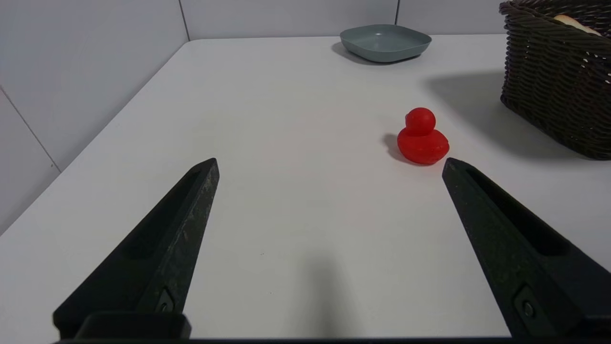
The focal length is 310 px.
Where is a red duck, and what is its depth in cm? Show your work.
Pixel: (422, 137)
Endpoints: (406, 114), (433, 163)
Apparent span = √((433 - 406)² + (163 - 114)²) = 56 px
Real span ≈ 5.4 cm
Depth = focal length × real span / apparent span = 310 × 5.4 / 56 = 29.9 cm
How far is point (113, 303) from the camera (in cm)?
6.2
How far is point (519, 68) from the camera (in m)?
0.325
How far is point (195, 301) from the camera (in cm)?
20.6
